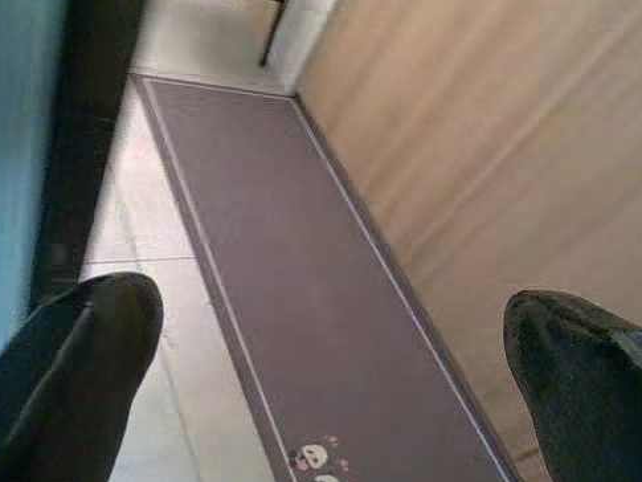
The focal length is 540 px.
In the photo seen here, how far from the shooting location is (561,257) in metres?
0.986

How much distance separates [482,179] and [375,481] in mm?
622

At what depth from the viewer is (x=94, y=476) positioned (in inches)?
2.89

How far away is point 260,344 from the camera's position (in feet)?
3.220

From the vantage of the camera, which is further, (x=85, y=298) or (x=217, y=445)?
(x=217, y=445)

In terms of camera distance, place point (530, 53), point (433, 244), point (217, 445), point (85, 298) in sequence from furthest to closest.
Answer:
point (433, 244) → point (530, 53) → point (217, 445) → point (85, 298)

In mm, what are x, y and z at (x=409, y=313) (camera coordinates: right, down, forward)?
(197, 162, 1212)

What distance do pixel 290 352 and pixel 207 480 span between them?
0.928 ft

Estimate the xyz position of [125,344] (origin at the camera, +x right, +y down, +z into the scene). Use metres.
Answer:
(-0.031, 0.017, 0.084)

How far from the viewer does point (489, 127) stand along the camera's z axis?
110.1 centimetres

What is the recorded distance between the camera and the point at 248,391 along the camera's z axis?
91.0 cm

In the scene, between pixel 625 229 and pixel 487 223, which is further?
pixel 487 223

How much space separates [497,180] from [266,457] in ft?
2.240

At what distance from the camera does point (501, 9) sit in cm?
106.4

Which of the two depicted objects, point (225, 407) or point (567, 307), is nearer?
point (567, 307)

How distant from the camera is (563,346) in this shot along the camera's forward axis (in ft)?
0.274

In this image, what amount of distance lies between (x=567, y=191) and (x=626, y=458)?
3.243 ft

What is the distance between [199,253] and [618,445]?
1.038m

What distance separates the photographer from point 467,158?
45.21 inches

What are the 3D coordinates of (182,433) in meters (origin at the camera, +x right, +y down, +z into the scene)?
(-0.217, 0.301, 0.816)

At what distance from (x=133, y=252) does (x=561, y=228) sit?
78.7 centimetres

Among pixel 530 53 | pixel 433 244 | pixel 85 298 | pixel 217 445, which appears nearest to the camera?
pixel 85 298

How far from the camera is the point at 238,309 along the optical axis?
101.5 cm
